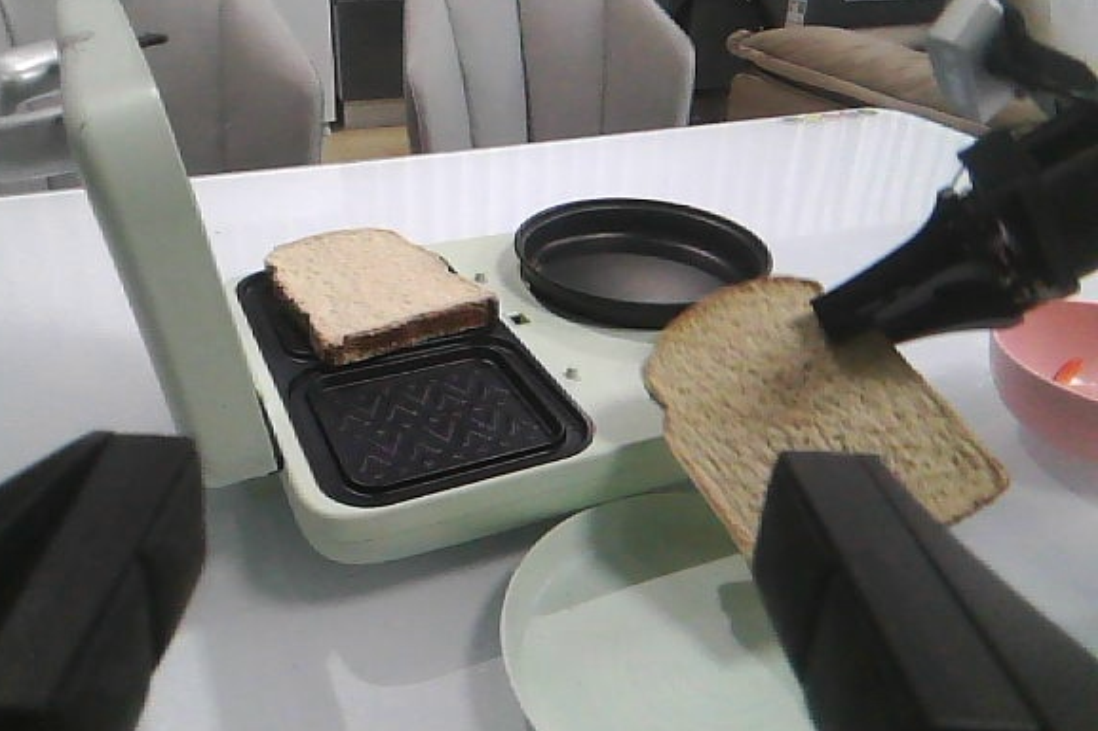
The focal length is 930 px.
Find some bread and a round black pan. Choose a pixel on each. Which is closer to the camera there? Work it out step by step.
Bread: at (749, 384), depth ≈ 39.2 cm
Round black pan: at (627, 264), depth ≈ 63.5 cm
Depths: 39.2 < 63.5
Closer: bread
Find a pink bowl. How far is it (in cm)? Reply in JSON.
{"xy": [1057, 333], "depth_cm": 58.1}
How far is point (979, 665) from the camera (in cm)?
7.6
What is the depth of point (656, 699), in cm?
37.7
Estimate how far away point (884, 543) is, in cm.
9.0
